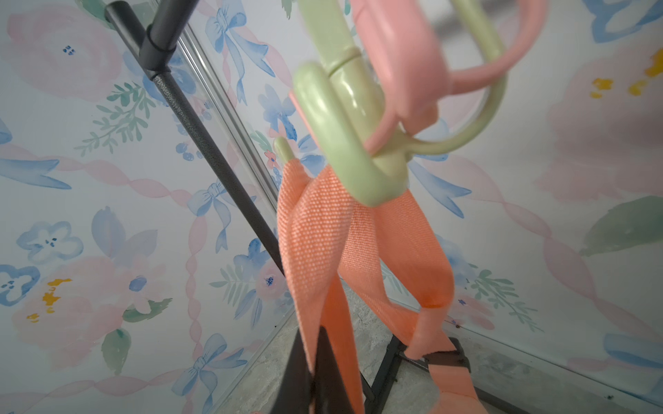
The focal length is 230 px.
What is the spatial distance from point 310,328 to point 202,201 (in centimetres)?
56.5

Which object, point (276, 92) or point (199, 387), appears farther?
point (199, 387)

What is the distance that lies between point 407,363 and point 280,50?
59.7 cm

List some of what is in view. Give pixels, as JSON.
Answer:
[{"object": "pink plastic hook", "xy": [405, 71]}, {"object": "pale green plastic hook", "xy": [344, 143]}]

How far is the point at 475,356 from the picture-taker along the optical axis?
0.425 metres

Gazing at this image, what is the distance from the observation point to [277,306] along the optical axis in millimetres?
733

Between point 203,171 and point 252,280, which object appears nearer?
point 203,171

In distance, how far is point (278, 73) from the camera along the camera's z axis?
430 mm

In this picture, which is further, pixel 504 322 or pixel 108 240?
pixel 108 240

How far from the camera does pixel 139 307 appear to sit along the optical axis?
1.602ft

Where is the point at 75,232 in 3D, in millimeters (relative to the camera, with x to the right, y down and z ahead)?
(-434, 42, 417)

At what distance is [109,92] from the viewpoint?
0.442 meters

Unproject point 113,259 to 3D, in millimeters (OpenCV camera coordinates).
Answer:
(-399, 97, 456)

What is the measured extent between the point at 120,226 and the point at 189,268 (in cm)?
16.1

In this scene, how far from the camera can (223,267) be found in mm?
610

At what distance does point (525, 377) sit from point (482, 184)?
1.049 feet

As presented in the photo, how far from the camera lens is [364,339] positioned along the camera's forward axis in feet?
1.764

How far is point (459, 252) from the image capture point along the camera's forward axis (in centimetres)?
39.3
